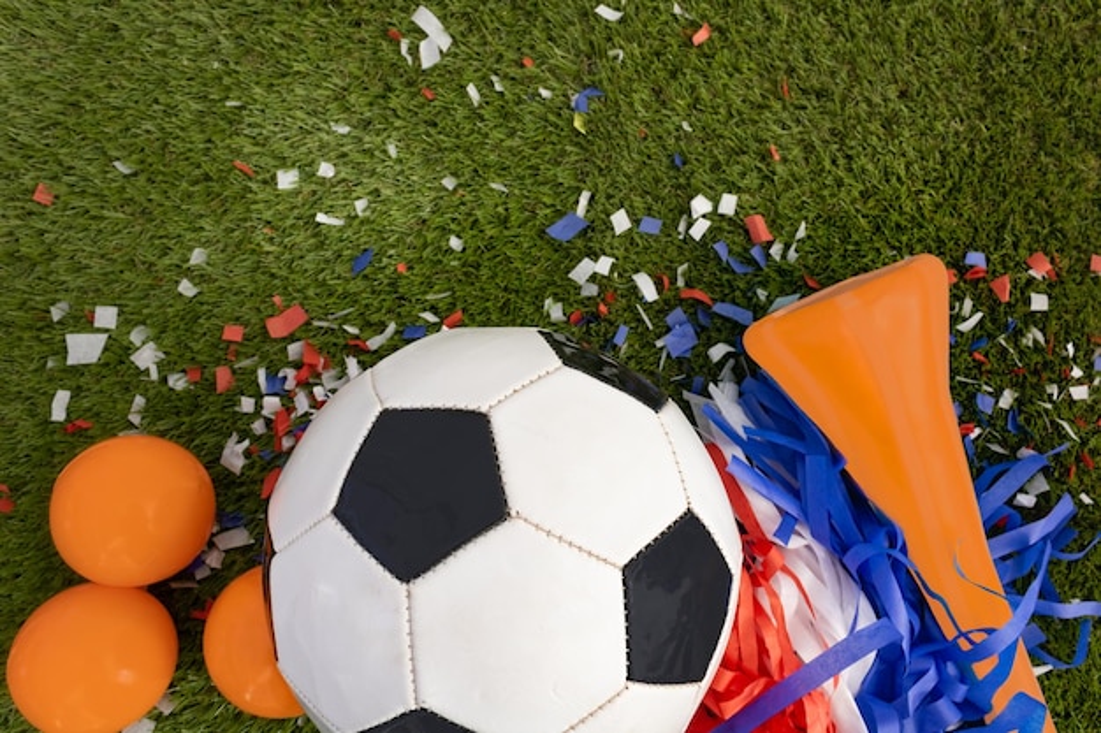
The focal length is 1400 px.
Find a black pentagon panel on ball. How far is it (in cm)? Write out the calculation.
Position in the image: (422, 487)
Endpoints: (366, 549), (486, 415)
Size in pixels = sqrt((486 - 366)^2 + (549 - 415)^2) = 180 px
Real size: about 7.2 cm
Depth = focal length * real size / size in pixels = 1400 * 7.2 / 180 = 56.0 cm
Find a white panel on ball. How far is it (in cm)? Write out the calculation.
Position in the image: (588, 464)
Endpoints: (509, 398), (662, 529)
Size in pixels = sqrt((662 - 509)^2 + (529 - 398)^2) = 201 px
Real size: about 8.3 cm
Depth = focal length * real size / size in pixels = 1400 * 8.3 / 201 = 57.8 cm
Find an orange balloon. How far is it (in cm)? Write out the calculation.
Position in the image: (132, 510)
Endpoints: (51, 533), (213, 487)
Size in pixels = sqrt((213 - 51)^2 + (533 - 487)^2) = 168 px
Real size: about 8.1 cm
Depth = focal length * real size / size in pixels = 1400 * 8.1 / 168 = 67.5 cm
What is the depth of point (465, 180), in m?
0.805
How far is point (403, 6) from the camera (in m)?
0.807
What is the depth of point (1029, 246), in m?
0.831
